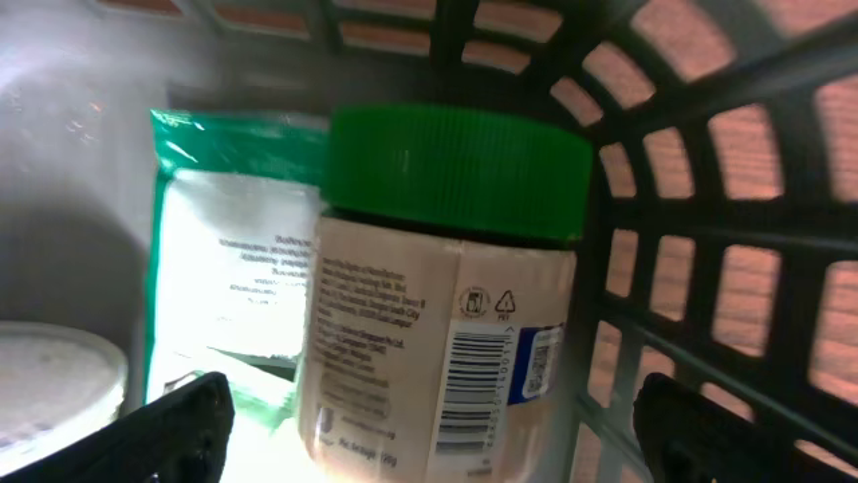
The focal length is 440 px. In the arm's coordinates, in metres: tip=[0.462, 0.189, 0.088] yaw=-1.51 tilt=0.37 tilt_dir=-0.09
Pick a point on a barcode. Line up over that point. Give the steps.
Barcode: pixel (461, 389)
Where the gripper would land: (427, 396)
Error right in the image ≈ 0.006 m
Error up in the image ≈ 0.006 m
Image right, in the arm's axes = (cos(yaw), sin(yaw)) = (cos(-1.51), sin(-1.51)) = (0.061, -0.998)
Image up, in the arm's axes = (-sin(yaw), cos(yaw)) = (0.998, 0.061)
Move = error right · image right + error up · image up = 0.006 · (0.061, -0.998) + 0.006 · (0.998, 0.061) = (0.006, -0.006) m
New position = tip + move = (0.462, 0.189) + (0.006, -0.006) = (0.468, 0.183) m
Length of the move = √(0.006² + (-0.006)²) = 0.008 m
Already lined up (within 0.02 m)? 0.008 < 0.02, so yes
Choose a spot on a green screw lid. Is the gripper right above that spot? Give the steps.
Green screw lid: pixel (456, 169)
Where the gripper would land: (427, 396)
Error right in the image ≈ 0.004 m
Error up in the image ≈ 0.048 m
Image right, in the arm's axes = (cos(yaw), sin(yaw)) = (cos(-1.51), sin(-1.51)) = (0.061, -0.998)
Image up, in the arm's axes = (-sin(yaw), cos(yaw)) = (0.998, 0.061)
Move = error right · image right + error up · image up = 0.004 · (0.061, -0.998) + 0.048 · (0.998, 0.061) = (0.048, -0.001) m
New position = tip + move = (0.462, 0.189) + (0.048, -0.001) = (0.510, 0.188) m
Length of the move = √(0.048² + (-0.001)²) = 0.048 m
Lined up (within 0.02 m)? 0.048 ≥ 0.02, so no
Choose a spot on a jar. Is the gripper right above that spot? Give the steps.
Jar: pixel (449, 309)
Where the gripper would land: (427, 396)
Error right in the image ≈ 0.003 m
Error up in the image ≈ 0.022 m
Image right, in the arm's axes = (cos(yaw), sin(yaw)) = (cos(-1.51), sin(-1.51)) = (0.061, -0.998)
Image up, in the arm's axes = (-sin(yaw), cos(yaw)) = (0.998, 0.061)
Move = error right · image right + error up · image up = 0.003 · (0.061, -0.998) + 0.022 · (0.998, 0.061) = (0.022, -0.002) m
New position = tip + move = (0.462, 0.189) + (0.022, -0.002) = (0.484, 0.187) m
Length of the move = √(0.022² + (-0.002)²) = 0.022 m
Lined up (within 0.02 m)? 0.022 ≥ 0.02, so no
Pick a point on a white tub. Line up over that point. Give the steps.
White tub: pixel (55, 376)
Where the gripper would land: (427, 396)
Error right in the image ≈ -0.106 m
Error up in the image ≈ -0.010 m, after correcting for the viewing angle (in raw pixels, the point is above the landing spot)
Image right, in the arm's axes = (cos(yaw), sin(yaw)) = (cos(-1.51), sin(-1.51)) = (0.061, -0.998)
Image up, in the arm's axes = (-sin(yaw), cos(yaw)) = (0.998, 0.061)
Move = error right · image right + error up · image up = -0.106 · (0.061, -0.998) + (-0.010) · (0.998, 0.061) = (-0.016, 0.105) m
New position = tip + move = (0.462, 0.189) + (-0.016, 0.105) = (0.446, 0.294) m
Length of the move = √((-0.016)² + 0.105²) = 0.106 m
Already lined up (within 0.02 m)? 0.106 ≥ 0.02, so no
